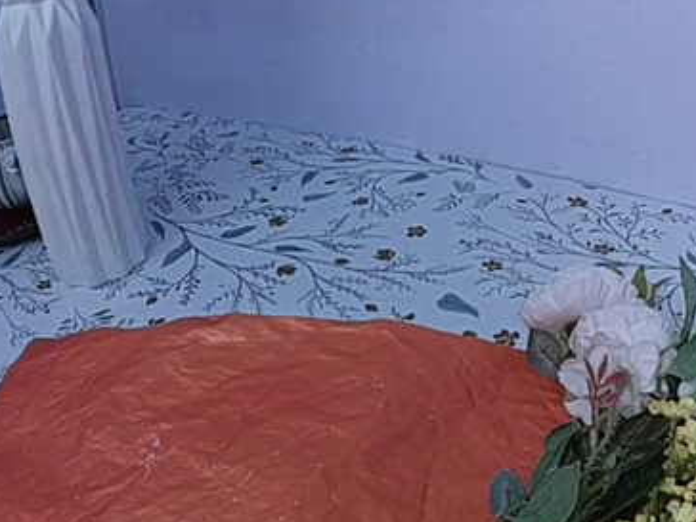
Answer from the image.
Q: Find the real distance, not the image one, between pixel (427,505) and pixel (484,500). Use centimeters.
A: 2.8 centimeters
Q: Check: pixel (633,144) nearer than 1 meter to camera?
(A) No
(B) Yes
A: B
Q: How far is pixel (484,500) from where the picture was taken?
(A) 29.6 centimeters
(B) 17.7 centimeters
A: A
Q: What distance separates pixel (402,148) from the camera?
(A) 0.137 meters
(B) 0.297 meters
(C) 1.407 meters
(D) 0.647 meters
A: D
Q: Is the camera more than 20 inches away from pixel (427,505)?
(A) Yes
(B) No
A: B
